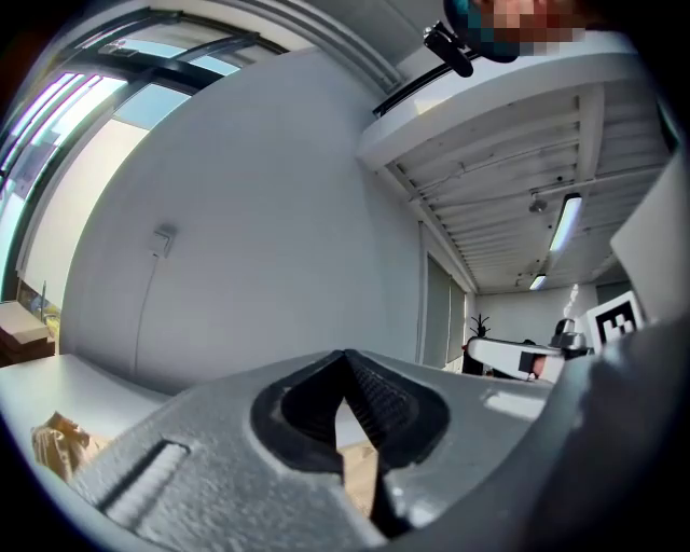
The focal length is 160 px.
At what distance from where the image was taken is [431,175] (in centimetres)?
139.9

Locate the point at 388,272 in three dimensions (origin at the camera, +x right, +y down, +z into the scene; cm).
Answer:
(33.2, -0.9, 123.4)

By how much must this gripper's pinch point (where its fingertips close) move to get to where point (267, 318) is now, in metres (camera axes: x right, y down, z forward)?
(-0.333, 0.136, 0.519)

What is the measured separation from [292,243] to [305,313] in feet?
1.113

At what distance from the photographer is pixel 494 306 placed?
155.82 inches

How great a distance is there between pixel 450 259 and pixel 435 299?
2.631ft

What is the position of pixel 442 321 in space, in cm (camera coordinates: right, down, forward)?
(163.9, 82.3, 246.0)

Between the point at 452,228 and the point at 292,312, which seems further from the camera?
the point at 452,228

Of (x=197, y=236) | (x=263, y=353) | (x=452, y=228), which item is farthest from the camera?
(x=452, y=228)

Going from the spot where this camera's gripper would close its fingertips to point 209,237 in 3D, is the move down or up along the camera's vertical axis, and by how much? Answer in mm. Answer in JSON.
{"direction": "up", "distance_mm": 191}

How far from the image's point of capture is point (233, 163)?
0.572m

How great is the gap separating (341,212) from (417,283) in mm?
1075

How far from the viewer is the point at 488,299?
4.147 m

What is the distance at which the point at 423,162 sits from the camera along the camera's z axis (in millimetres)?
1290

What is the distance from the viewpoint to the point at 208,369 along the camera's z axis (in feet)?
1.447

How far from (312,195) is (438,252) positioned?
7.142 feet

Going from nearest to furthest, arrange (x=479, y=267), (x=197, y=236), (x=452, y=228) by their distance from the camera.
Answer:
(x=197, y=236)
(x=452, y=228)
(x=479, y=267)

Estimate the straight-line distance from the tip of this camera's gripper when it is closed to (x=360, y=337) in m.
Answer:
0.915

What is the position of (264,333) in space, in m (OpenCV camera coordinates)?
(-0.334, 0.249, 0.608)

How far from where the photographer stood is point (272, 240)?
68.2 cm

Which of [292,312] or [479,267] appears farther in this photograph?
[479,267]

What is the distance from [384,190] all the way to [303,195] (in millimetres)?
868

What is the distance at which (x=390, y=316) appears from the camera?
118.8 centimetres

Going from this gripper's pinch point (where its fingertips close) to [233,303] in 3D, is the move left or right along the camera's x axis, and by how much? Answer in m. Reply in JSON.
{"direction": "left", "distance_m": 0.441}

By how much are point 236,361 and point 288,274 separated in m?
0.425

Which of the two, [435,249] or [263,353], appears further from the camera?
[435,249]

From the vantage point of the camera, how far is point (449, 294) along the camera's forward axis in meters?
2.861
